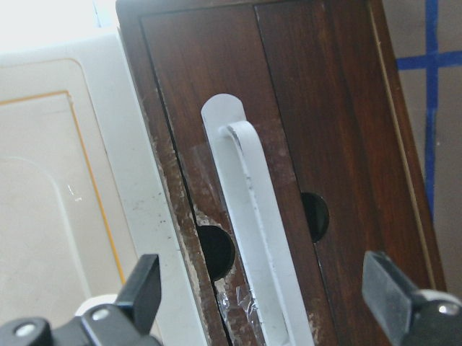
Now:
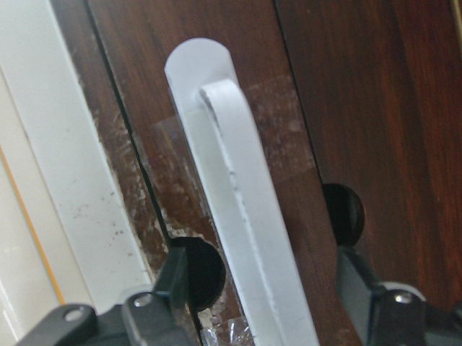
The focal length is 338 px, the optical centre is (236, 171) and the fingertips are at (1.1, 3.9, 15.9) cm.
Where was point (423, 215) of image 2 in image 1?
[369, 217]
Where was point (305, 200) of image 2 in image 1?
[289, 203]
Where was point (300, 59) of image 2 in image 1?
[286, 109]
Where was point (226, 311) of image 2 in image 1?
[235, 280]
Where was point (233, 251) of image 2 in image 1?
[242, 235]
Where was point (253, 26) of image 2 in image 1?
[257, 87]
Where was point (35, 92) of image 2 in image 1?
[114, 123]
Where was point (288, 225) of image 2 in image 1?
[282, 217]
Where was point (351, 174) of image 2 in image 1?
[320, 186]
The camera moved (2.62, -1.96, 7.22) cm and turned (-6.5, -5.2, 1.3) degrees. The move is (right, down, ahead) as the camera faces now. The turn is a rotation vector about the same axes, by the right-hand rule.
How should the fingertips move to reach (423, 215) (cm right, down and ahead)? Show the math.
Match in image 1: (369, 217)
Lens distortion: small
Without the rotation = (369, 217) rotated by (6.5, 5.2, -1.3) degrees = (405, 176)
Disparity in y = 176 - 215 = -39 px
Pixels from centre = 176 - 171 = 5 px
Depth = (focal length * move down - pixels from centre * move ahead) / disparity = (338 * (-1.96) - 5 * 7.22) / (-39) = (-662.48 - 36.1) / (-39) = -698.58 / (-39) = 17.9 cm
Right of the camera = (x - centre x) * depth / focal length = (423 - 236) * 17.9 / 338 = 9.9 cm
Down from the camera = (y - centre y) * depth / focal length = (215 - 171) * 17.9 / 338 = 2.3 cm
Offset = (right, down, depth) - fingertips = (9.9, 2.3, 17.9) - (1.1, 3.9, 15.9) = (8.8, -1.6, 2.0) cm
Would closing now pinch that exact spot? no
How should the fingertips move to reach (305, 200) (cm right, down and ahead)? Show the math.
Match in image 1: (289, 203)
Lens distortion: small
Without the rotation = (289, 203) rotated by (6.5, 5.2, -1.3) degrees = (321, 163)
Disparity in y = 163 - 200 = -37 px
Pixels from centre = 163 - 171 = -8 px
Depth = (focal length * move down - pixels from centre * move ahead) / disparity = (338 * (-1.96) - (-8) * 7.22) / (-37) = (-662.48 - (-57.76)) / (-37) = -604.72 / (-37) = 16.3 cm
Right of the camera = (x - centre x) * depth / focal length = (305 - 236) * 16.3 / 338 = 3.3 cm
Down from the camera = (y - centre y) * depth / focal length = (200 - 171) * 16.3 / 338 = 1.4 cm
Offset = (right, down, depth) - fingertips = (3.3, 1.4, 16.3) - (1.1, 3.9, 15.9) = (2.2, -2.5, 0.4) cm
Would closing now pinch that exact spot? no
